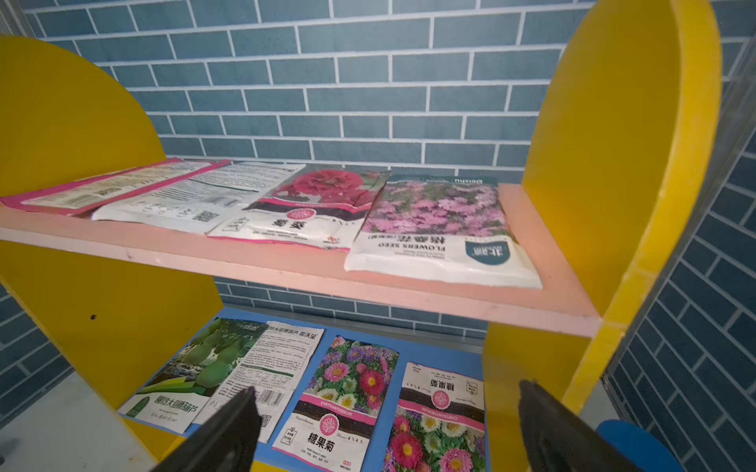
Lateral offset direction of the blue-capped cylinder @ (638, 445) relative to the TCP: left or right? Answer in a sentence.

For the blue-capped cylinder @ (638, 445), it's right.

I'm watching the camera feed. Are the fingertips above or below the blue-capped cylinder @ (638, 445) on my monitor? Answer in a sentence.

In the camera image, the fingertips are above the blue-capped cylinder @ (638, 445).

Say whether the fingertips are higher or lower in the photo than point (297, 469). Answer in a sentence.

In the photo, the fingertips appear higher than point (297, 469).

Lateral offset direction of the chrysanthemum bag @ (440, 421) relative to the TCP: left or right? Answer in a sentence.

For the chrysanthemum bag @ (440, 421), it's right.

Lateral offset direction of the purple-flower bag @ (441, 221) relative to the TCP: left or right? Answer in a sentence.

For the purple-flower bag @ (441, 221), it's right.

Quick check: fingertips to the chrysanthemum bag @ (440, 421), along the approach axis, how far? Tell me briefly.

0.155 m ahead.

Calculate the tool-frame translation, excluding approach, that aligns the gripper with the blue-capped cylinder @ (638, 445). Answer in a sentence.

It's 0.260 m to the right and 0.202 m down.

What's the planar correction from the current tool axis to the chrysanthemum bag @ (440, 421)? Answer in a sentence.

The sideways and vertical offset from the gripper's axis to the chrysanthemum bag @ (440, 421) is 0.075 m to the right and 0.264 m down.

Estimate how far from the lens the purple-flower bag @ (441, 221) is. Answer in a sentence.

The depth is 0.210 m.

